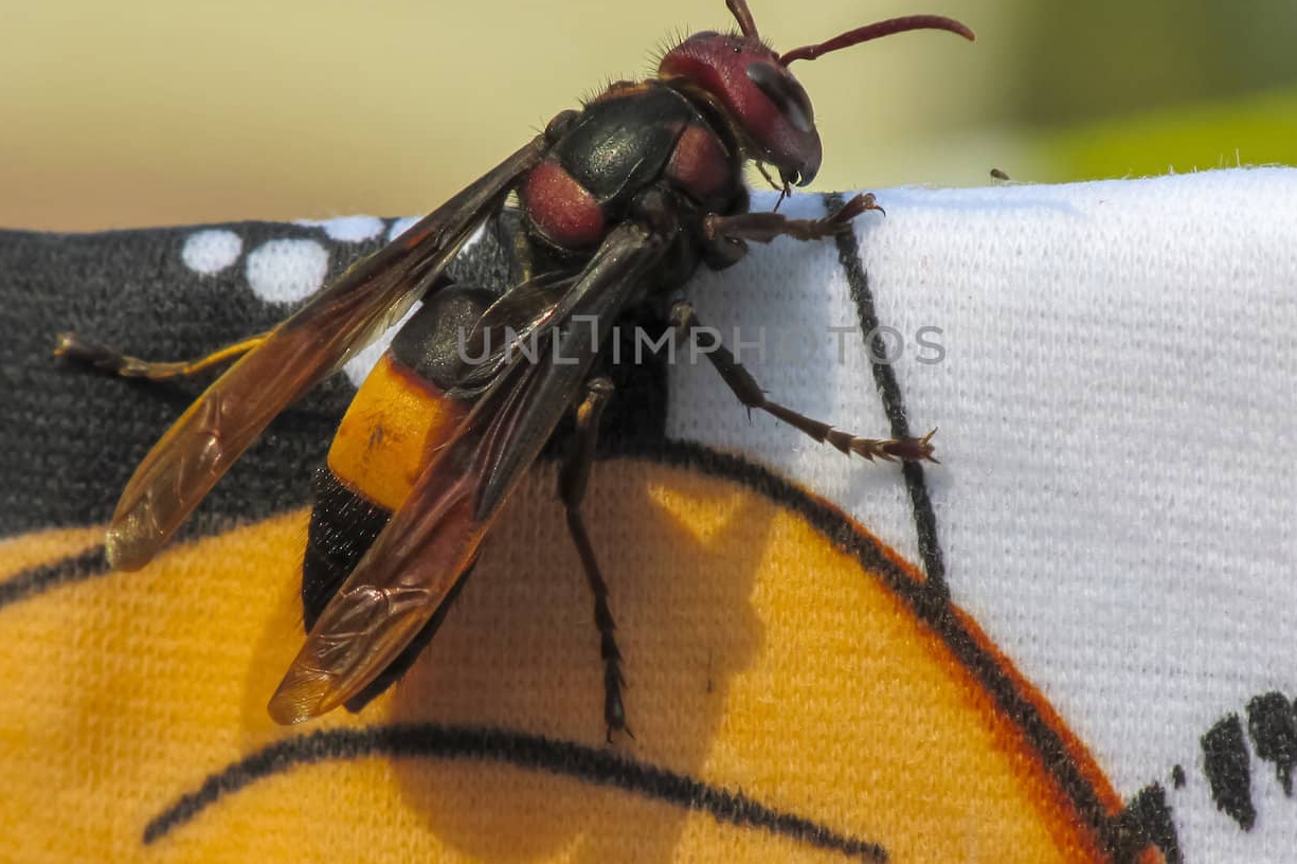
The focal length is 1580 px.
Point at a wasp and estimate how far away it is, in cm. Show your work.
Pixel: (499, 349)
Edge pixels: (112, 567), (946, 17)
Size in the image = √((946 − 112)² + (567 − 17)²) = 999 px
Actual size ≈ 3.3 cm
Distance from the camera = focal length × actual size ÷ size in the image = 1580 × 3.3 ÷ 999 = 5.2 cm
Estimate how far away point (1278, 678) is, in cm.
4.9
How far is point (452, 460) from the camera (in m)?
0.050
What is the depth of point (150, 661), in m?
0.054
